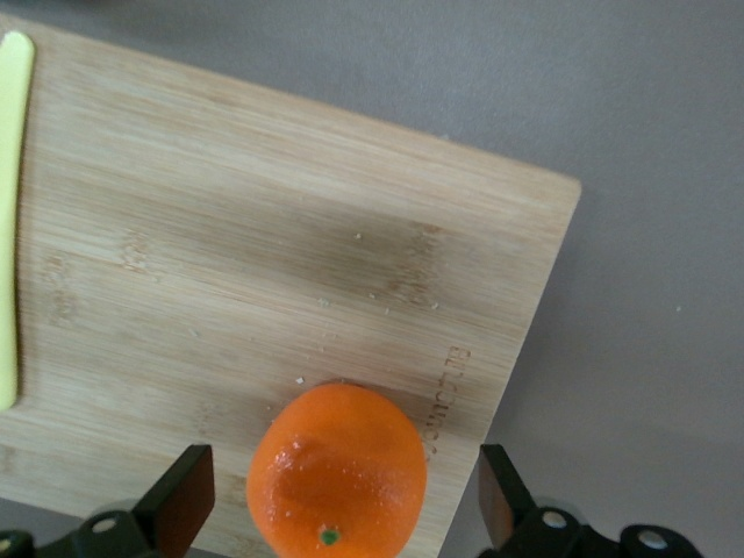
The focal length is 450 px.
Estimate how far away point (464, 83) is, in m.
0.187
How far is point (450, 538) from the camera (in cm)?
24.3
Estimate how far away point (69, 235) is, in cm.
19.8
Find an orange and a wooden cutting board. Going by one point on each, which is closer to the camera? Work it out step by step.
Orange: pixel (337, 483), depth ≈ 16.5 cm
Wooden cutting board: pixel (236, 244), depth ≈ 19.6 cm
Comparison: 16.5 < 19.6
Closer: orange
